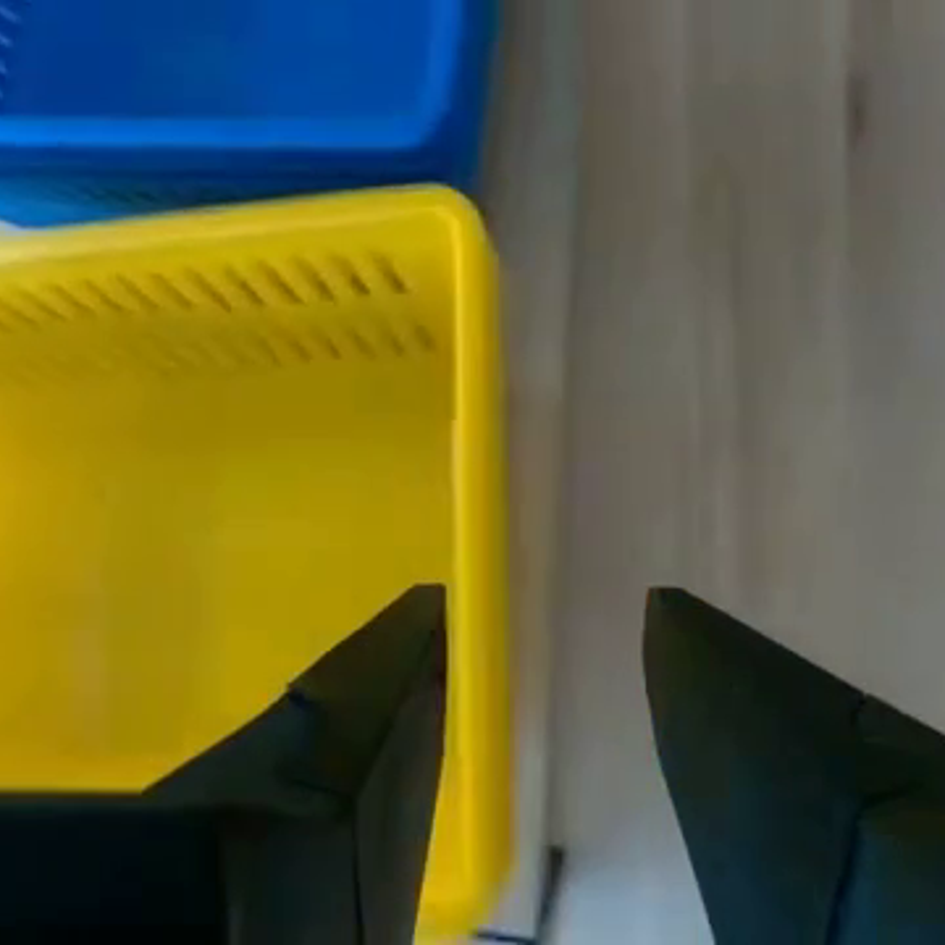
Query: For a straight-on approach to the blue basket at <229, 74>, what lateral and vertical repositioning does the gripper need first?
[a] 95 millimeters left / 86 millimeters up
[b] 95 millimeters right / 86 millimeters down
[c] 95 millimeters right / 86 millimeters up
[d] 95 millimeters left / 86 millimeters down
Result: [a]
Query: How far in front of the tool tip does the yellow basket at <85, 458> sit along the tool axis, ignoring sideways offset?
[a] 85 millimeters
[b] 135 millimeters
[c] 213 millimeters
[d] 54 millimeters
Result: [b]
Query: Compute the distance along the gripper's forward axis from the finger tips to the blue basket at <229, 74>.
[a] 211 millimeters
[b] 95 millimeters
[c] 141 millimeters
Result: [a]
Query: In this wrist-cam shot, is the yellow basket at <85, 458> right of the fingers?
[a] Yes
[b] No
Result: [b]
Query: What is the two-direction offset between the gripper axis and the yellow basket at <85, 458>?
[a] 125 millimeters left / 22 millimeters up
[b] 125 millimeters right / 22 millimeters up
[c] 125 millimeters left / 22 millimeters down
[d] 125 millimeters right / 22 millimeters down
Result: [c]
